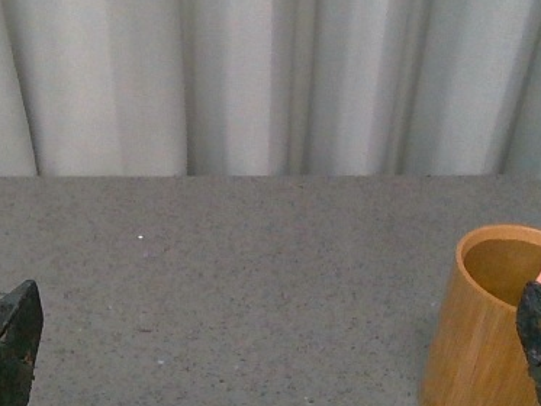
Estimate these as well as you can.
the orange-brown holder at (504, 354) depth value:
334 millimetres
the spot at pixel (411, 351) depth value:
455 millimetres
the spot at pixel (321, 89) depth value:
641 millimetres
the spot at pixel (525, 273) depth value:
387 millimetres
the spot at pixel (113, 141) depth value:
614 millimetres
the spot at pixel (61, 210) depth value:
580 millimetres
